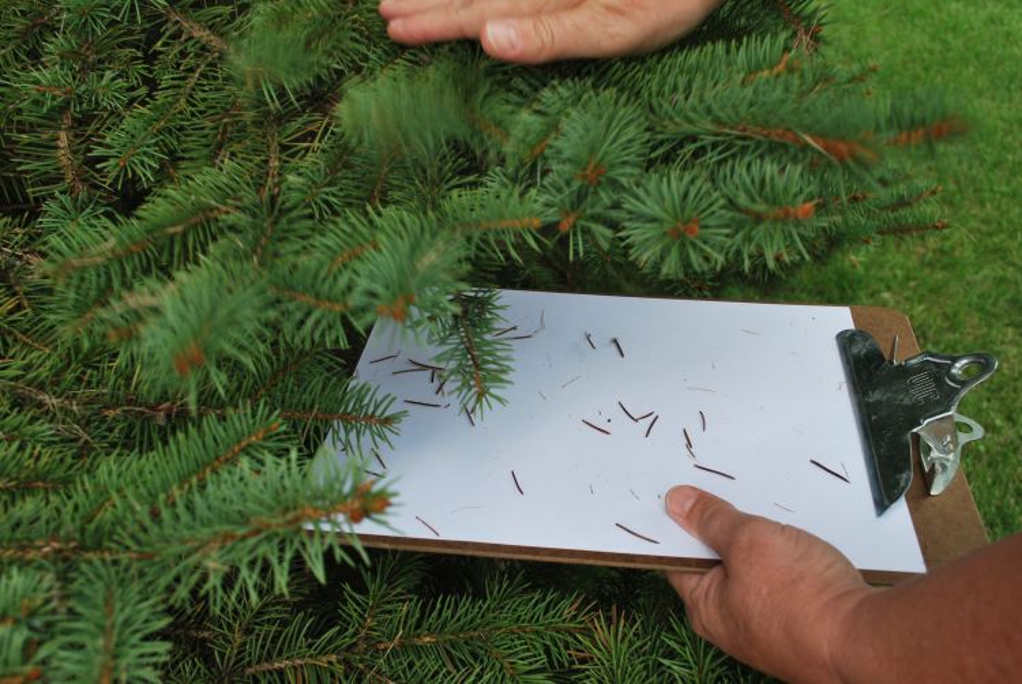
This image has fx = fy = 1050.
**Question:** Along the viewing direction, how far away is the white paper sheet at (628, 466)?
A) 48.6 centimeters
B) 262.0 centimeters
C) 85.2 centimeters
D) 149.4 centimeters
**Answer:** A

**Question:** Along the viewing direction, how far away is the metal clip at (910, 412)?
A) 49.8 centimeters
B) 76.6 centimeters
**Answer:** A

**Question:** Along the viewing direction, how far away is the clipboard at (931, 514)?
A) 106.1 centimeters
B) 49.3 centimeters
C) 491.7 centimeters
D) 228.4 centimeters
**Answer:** B

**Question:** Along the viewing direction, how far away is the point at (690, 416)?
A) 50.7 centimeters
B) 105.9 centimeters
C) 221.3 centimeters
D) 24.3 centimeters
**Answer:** A

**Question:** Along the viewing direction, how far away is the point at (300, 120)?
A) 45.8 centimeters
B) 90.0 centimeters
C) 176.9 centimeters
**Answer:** A

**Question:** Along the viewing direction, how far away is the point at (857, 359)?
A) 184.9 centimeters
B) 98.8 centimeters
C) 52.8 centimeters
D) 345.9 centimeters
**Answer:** C

